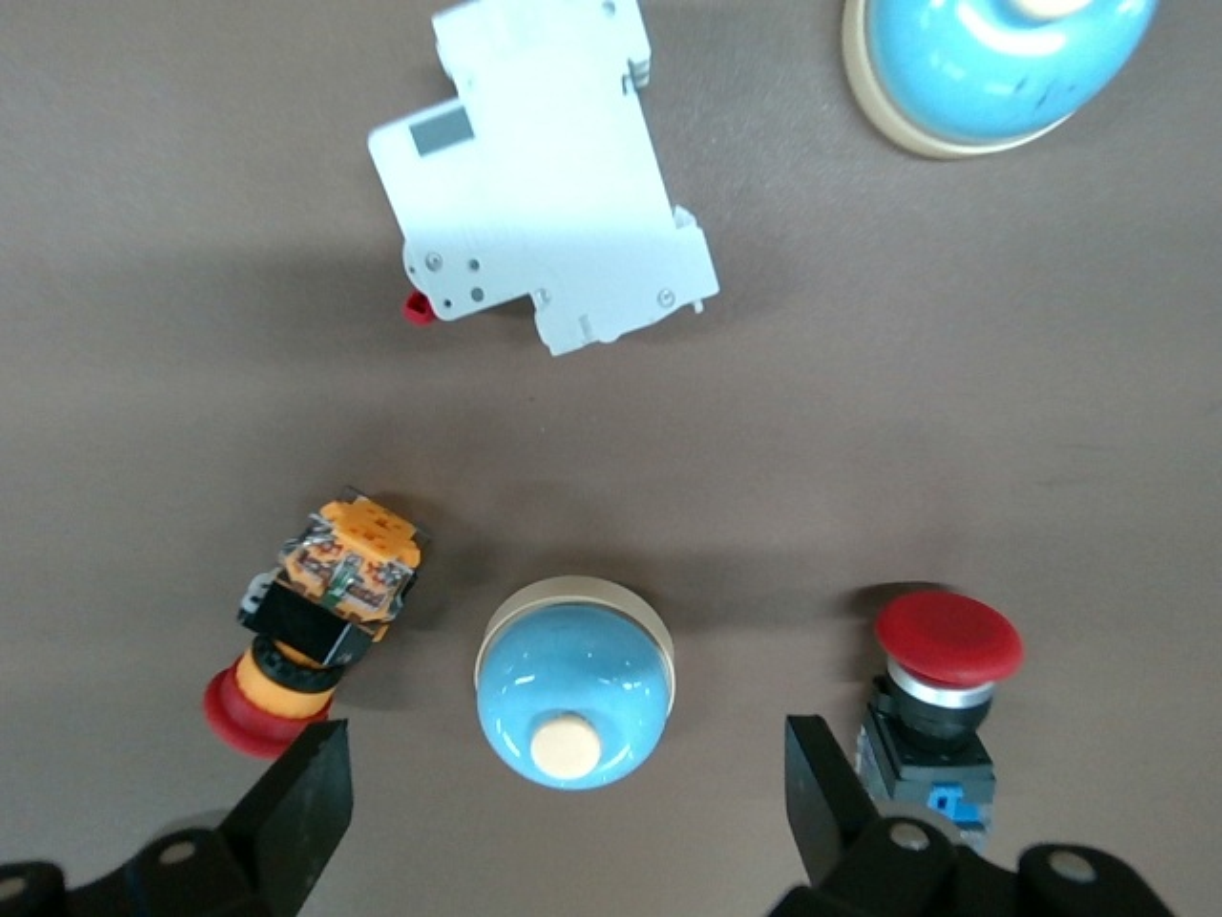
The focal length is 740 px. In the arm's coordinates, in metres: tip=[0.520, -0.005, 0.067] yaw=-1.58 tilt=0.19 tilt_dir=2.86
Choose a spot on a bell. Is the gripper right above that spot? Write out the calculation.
Bell: pixel (573, 684)
Spot straight below the gripper: (586, 607)
Error right in the image ≈ -0.003 m
Error up in the image ≈ -0.015 m
Image right, in the arm's axes = (cos(yaw), sin(yaw)) = (cos(-1.58), sin(-1.58)) = (-0.009, -1.000)
Image up, in the arm's axes = (-sin(yaw), cos(yaw)) = (1.000, -0.009)
Move = error right · image right + error up · image up = -0.003 · (-0.009, -1.000) + (-0.015) · (1.000, -0.009) = (-0.015, 0.003) m
Target = tip + move = (0.520, -0.005) + (-0.015, 0.003) = (0.505, -0.002) m
Distance to move = √((-0.015)² + 0.003²) = 0.015 m
Lined up (within 0.02 m)? 0.015 < 0.02, so yes
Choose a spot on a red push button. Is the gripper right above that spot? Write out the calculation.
Red push button: pixel (936, 696)
Spot straight below the gripper: (586, 607)
Error right in the image ≈ 0.097 m
Error up in the image ≈ -0.017 m
Image right, in the arm's axes = (cos(yaw), sin(yaw)) = (cos(-1.58), sin(-1.58)) = (-0.009, -1.000)
Image up, in the arm's axes = (-sin(yaw), cos(yaw)) = (1.000, -0.009)
Move = error right · image right + error up · image up = 0.097 · (-0.009, -1.000) + (-0.017) · (1.000, -0.009) = (-0.018, -0.097) m
Target = tip + move = (0.520, -0.005) + (-0.018, -0.097) = (0.502, -0.102) m
Distance to move = √((-0.018)² + (-0.097)²) = 0.099 m
Lined up (within 0.02 m)? 0.099 ≥ 0.02, so no
